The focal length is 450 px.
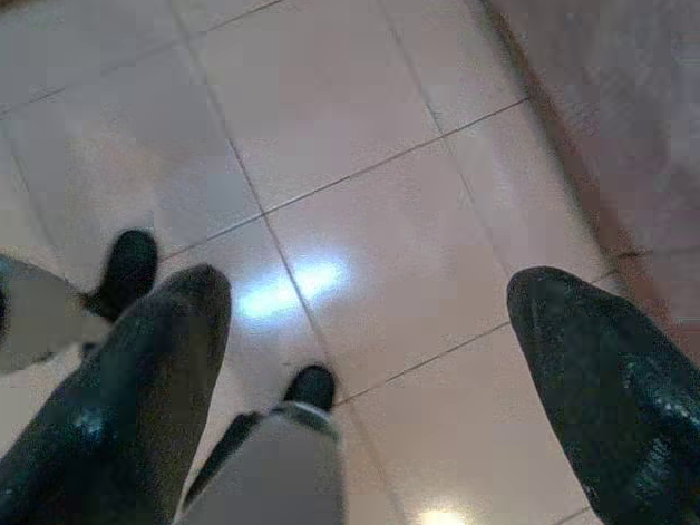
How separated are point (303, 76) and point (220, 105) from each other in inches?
5.30

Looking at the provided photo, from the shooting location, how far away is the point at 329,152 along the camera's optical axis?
67.5cm

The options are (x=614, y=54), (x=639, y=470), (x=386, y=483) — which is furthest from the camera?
(x=386, y=483)

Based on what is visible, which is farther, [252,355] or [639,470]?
[252,355]

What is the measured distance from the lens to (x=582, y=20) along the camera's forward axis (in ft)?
1.46

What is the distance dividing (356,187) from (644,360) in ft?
2.04

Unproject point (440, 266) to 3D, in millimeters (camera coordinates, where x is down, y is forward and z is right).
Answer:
(6, 664, 134)

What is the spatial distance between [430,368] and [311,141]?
381 millimetres

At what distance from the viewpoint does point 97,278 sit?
0.65 m

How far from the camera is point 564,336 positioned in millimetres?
78

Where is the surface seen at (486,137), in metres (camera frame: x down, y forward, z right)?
(-0.191, 0.682, 0.209)

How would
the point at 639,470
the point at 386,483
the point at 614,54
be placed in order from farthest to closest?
the point at 386,483
the point at 614,54
the point at 639,470

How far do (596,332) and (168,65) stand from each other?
29.57 inches

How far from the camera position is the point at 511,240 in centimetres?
66.8

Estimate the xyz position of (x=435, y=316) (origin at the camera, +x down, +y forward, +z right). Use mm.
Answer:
(78, 658, 125)

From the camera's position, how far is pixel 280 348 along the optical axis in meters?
0.65

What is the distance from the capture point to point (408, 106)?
2.240ft

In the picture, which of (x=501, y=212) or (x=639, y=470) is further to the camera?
(x=501, y=212)

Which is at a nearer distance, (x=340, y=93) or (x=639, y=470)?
(x=639, y=470)

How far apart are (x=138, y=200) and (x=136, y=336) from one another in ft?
2.18

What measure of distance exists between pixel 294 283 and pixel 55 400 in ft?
1.97

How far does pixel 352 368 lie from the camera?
0.65 meters

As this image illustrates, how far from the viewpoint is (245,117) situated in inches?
26.55
